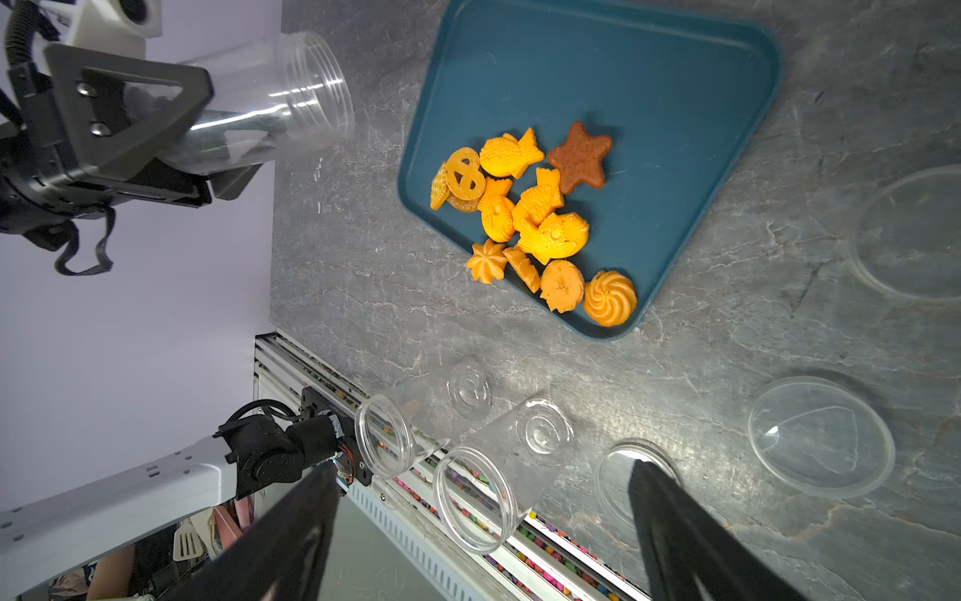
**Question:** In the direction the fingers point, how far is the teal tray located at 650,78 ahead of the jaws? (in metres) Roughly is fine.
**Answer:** 0.23 metres

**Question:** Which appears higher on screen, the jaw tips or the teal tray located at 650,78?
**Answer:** the teal tray located at 650,78

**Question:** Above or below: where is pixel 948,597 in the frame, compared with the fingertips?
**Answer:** below

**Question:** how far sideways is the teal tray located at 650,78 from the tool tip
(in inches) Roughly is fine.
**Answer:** right: 5 inches

